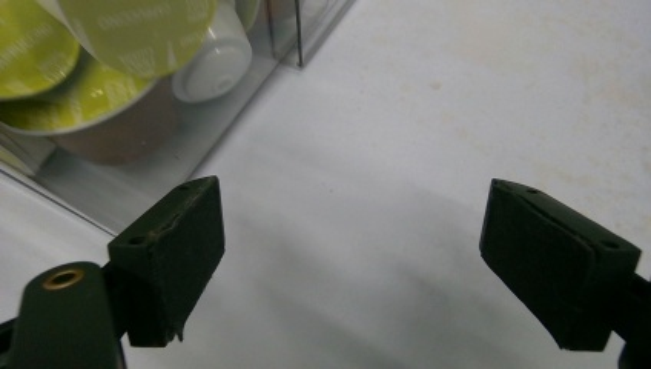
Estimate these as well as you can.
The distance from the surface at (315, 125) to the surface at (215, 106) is 49 millimeters.
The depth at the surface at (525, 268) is 77 millimeters.
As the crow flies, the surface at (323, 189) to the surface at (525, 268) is 80 millimeters.
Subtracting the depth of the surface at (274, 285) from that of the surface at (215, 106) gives 40 millimeters.
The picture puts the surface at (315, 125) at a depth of 157 millimeters.
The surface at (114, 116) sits 99 millimeters from the camera.
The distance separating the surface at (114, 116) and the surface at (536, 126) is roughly 174 millimeters.
